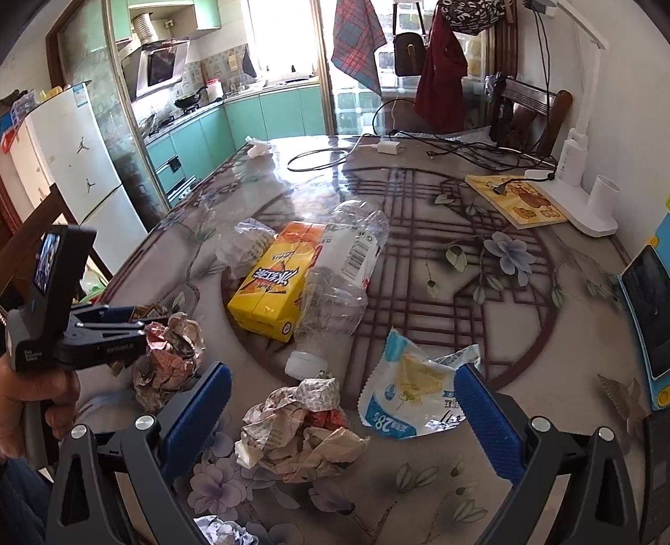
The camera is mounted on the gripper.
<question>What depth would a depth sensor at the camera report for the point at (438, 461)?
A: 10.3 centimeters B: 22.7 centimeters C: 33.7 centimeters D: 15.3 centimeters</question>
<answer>D</answer>
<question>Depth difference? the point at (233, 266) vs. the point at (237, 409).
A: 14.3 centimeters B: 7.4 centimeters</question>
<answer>B</answer>
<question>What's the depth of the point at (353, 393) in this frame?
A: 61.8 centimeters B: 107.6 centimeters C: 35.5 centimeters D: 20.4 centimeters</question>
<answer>D</answer>
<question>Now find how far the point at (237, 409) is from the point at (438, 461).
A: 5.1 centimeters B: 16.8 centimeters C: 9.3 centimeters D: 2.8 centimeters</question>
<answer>B</answer>
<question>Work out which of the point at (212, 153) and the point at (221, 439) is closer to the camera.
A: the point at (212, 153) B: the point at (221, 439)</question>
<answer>B</answer>
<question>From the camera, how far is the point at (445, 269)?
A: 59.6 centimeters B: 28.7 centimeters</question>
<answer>B</answer>
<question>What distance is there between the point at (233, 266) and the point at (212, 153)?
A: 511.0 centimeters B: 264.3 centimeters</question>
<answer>B</answer>
